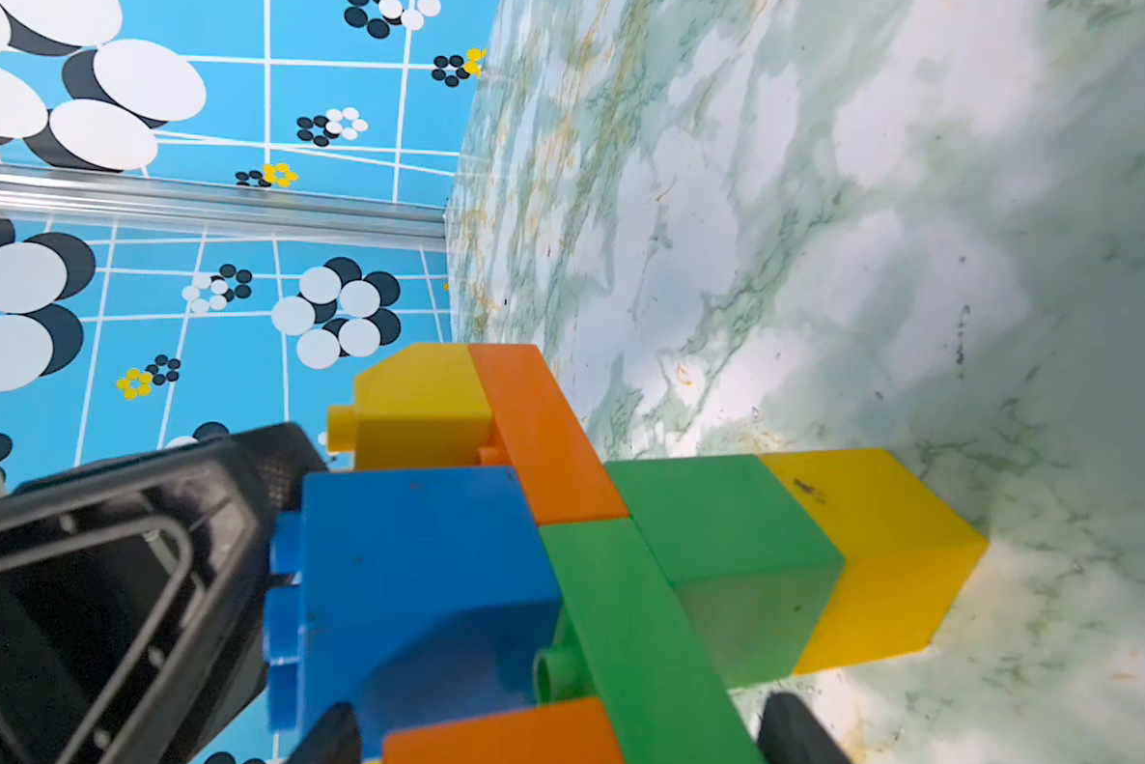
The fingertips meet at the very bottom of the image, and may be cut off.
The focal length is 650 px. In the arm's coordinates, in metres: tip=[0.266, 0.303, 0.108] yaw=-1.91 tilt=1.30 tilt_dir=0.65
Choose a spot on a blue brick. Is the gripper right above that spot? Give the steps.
Blue brick: at (409, 628)
Spot straight below the gripper: (1032, 666)
Offset right in the image: about 0.001 m
Offset up in the image: about 0.016 m
Image right, in the arm's axes = (cos(yaw), sin(yaw)) = (cos(-1.91), sin(-1.91)) = (-0.333, -0.943)
Image up, in the arm's axes = (-sin(yaw), cos(yaw)) = (0.943, -0.333)
Move = offset right * image right + offset up * image up = 0.001 * (-0.333, -0.943) + 0.016 * (0.943, -0.333) = (0.015, -0.006) m
New position = tip + move = (0.266, 0.303) + (0.015, -0.006) = (0.281, 0.297) m
Distance to move = sqrt(0.015^2 + (-0.006)^2) = 0.016 m
Lined up (within 0.02 m)? 0.016 < 0.02, so yes
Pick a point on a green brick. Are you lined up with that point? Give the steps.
Green brick: at (750, 563)
Spot straight below the gripper: (1032, 666)
Offset right in the image: about -0.003 m
Offset up in the image: about 0.021 m
Image right, in the arm's axes = (cos(yaw), sin(yaw)) = (cos(-1.91), sin(-1.91)) = (-0.333, -0.943)
Image up, in the arm's axes = (-sin(yaw), cos(yaw)) = (0.943, -0.333)
Move = offset right * image right + offset up * image up = -0.003 * (-0.333, -0.943) + 0.021 * (0.943, -0.333) = (0.021, -0.004) m
New position = tip + move = (0.266, 0.303) + (0.021, -0.004) = (0.287, 0.299) m
Distance to move = sqrt(0.021^2 + (-0.004)^2) = 0.021 m
Lined up (within 0.02 m)? 0.021 >= 0.02, so no
